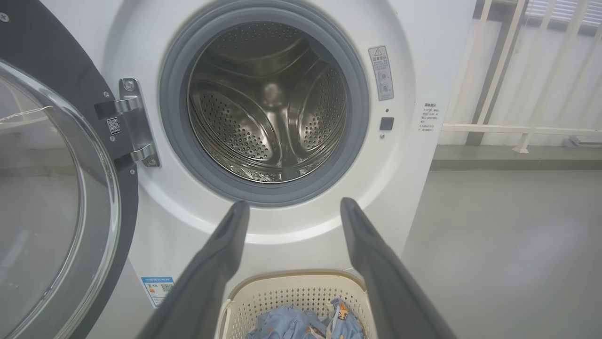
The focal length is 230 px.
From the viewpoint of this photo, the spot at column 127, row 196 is 0.315 metres away.
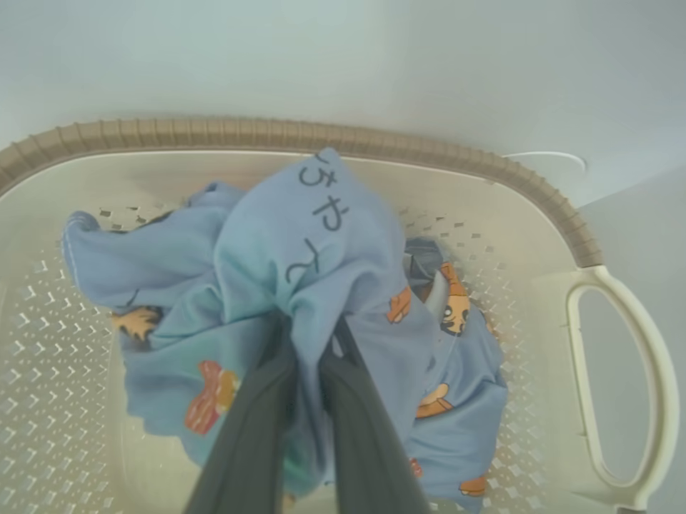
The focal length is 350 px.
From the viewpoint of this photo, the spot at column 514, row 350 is 0.228 metres away.
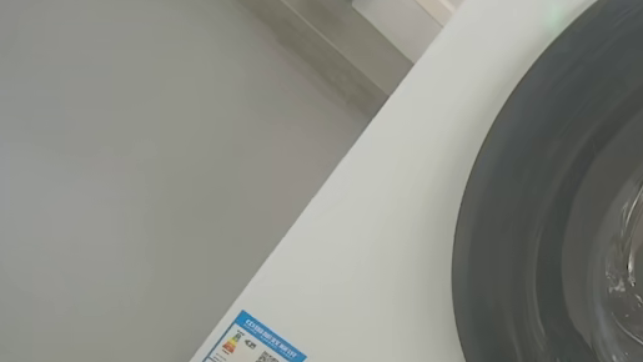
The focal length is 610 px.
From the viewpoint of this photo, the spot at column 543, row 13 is 0.358 metres away.
